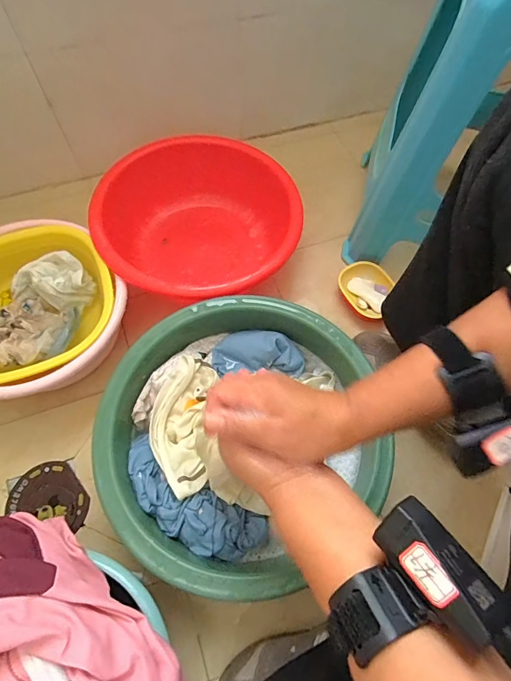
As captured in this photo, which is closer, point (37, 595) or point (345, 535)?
point (345, 535)

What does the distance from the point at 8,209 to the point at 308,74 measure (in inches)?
37.55

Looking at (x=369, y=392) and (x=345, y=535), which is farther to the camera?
(x=369, y=392)

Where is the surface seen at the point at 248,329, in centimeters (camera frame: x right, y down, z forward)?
(-1.2, -1.8, 60.1)

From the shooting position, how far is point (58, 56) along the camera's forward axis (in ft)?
2.447

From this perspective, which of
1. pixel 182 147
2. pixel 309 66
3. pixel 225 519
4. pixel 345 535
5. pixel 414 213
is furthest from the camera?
pixel 309 66

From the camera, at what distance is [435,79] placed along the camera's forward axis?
463 millimetres

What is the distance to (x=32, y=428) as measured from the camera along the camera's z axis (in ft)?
2.026

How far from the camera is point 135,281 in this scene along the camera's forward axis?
1.921ft

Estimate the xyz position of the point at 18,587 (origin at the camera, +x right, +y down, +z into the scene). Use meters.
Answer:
(-0.219, 0.229, 0.344)

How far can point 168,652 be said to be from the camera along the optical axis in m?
0.374

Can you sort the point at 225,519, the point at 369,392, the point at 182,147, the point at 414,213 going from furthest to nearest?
the point at 182,147, the point at 414,213, the point at 225,519, the point at 369,392

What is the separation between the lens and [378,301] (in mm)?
710

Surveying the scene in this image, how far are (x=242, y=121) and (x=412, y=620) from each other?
5.050 ft

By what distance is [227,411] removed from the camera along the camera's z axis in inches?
11.79

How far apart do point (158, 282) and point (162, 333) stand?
96 mm

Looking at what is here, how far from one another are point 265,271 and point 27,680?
53.8 cm

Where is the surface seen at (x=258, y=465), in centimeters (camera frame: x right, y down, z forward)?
(0.2, 9.9, 29.4)

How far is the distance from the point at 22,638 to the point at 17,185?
88.8 cm

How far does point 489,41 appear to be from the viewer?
16.17 inches

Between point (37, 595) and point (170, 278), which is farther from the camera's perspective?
point (170, 278)

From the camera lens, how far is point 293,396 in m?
0.287

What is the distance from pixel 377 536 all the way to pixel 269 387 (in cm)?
12.4
